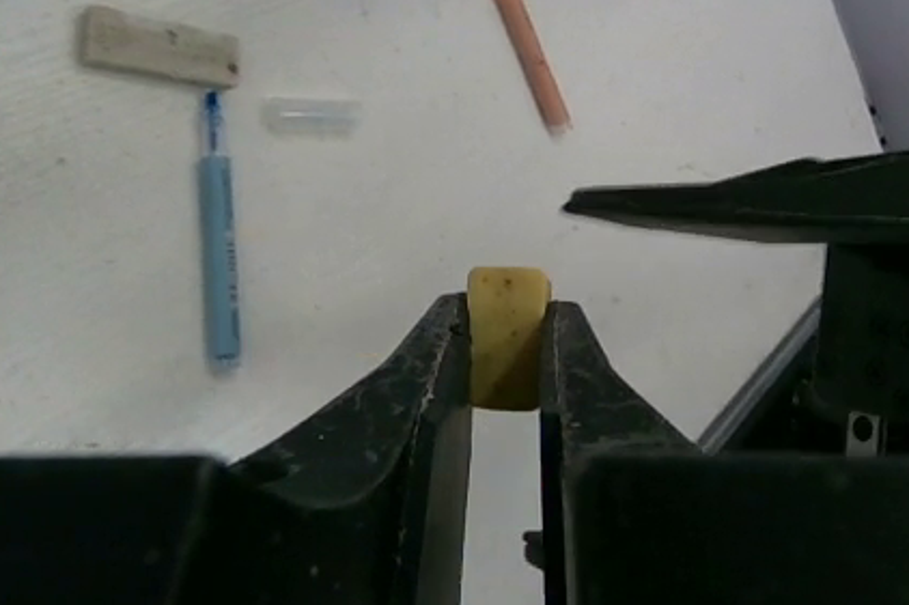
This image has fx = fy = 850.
In reality, the small beige rectangular eraser seen at (119,41) is 2.0 cm wide.
Seen from the camera, the small beige rectangular eraser seen at (119,41) lies at a depth of 29.9 cm.
